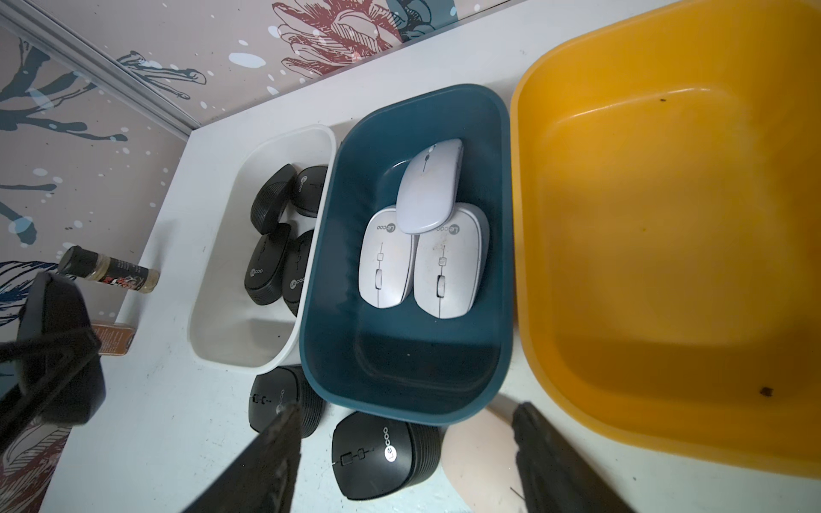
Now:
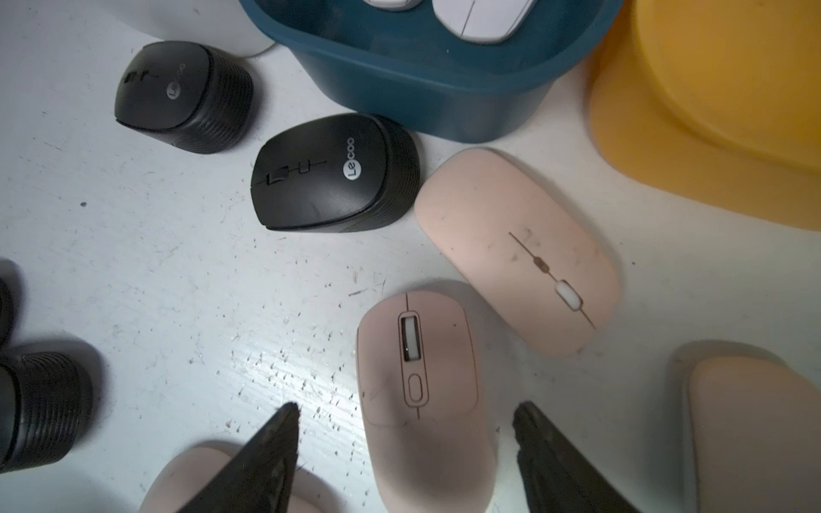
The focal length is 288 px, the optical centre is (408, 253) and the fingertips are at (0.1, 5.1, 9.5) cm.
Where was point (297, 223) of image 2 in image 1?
[366, 495]
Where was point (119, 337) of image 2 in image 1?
out of view
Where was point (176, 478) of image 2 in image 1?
out of view
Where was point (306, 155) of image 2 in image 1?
[360, 445]
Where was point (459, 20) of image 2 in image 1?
[435, 310]
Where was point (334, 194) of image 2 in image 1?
[384, 471]
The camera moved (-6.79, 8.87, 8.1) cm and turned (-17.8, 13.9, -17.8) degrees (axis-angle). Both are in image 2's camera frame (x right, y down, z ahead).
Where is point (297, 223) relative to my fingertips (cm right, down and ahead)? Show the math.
Same point in image 1: (366, 495)
Lens distortion: small, but non-square pixels can throw off triangulation
Estimated depth ≈ 15.4 cm
Right of the camera = (x - centre x) * depth / focal length = (297 - 408) * 15.4 / 288 = -5.9 cm
Down from the camera = (y - centre y) * depth / focal length = (223 - 253) * 15.4 / 288 = -1.6 cm
Offset = (right, down, depth) - fingertips = (-5.9, -1.6, 15.4) - (0.1, 5.1, 9.5) = (-6.0, -6.7, 5.9) cm
If I closed now, would that point be between the fingertips? no
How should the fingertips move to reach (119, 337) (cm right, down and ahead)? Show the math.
Same point in image 1: out of view, so can't triangulate
Estimated depth ≈ 18.1 cm
Right of the camera ≈ -18.2 cm
Down from the camera ≈ 5.0 cm
Offset = (right, down, depth) - fingertips = (-18.2, 5.0, 18.1) - (0.1, 5.1, 9.5) = (-18.3, -0.1, 8.6) cm
If I closed now, would that point be between the fingertips? no
